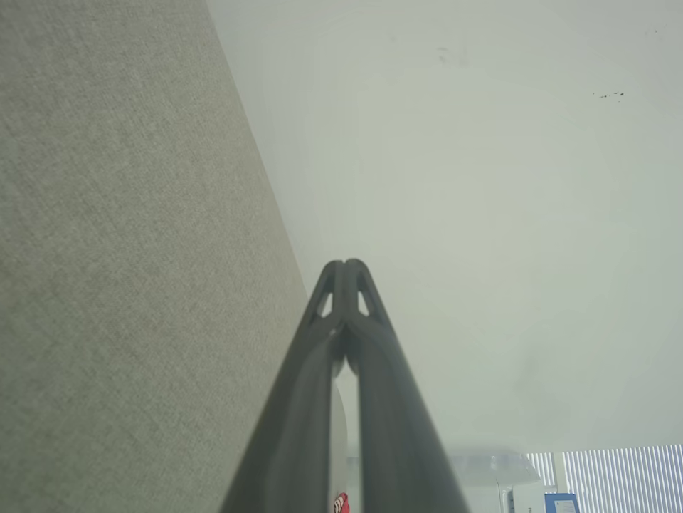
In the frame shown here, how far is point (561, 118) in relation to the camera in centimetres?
53.3

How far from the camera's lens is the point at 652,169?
0.56 meters

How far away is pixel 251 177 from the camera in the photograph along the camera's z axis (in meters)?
0.37

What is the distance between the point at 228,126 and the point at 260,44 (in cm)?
25.4

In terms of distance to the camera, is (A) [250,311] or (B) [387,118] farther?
(B) [387,118]

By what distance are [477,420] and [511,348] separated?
1.090 feet

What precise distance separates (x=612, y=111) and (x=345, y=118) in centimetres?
42.7

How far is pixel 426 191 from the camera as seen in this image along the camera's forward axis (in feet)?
2.05

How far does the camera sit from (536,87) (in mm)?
509

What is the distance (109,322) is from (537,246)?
0.72 metres

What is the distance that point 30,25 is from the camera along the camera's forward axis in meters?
0.15

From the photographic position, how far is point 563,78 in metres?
0.50

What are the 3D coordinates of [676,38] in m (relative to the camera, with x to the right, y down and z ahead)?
(0.483, -0.313, 0.447)

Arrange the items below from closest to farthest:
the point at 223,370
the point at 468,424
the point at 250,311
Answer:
the point at 223,370, the point at 250,311, the point at 468,424

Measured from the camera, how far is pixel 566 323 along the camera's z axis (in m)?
0.80

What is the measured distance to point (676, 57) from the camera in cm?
46.1

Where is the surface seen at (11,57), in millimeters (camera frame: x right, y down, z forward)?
(-136, -81, 139)

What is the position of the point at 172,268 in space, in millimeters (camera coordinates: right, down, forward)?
(-106, 8, 224)

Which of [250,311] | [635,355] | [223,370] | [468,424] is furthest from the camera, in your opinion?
[468,424]

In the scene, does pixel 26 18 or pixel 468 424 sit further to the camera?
pixel 468 424

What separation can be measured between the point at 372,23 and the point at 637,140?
475 millimetres

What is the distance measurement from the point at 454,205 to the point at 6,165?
0.61 meters

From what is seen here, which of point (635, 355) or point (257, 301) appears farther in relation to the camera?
point (635, 355)
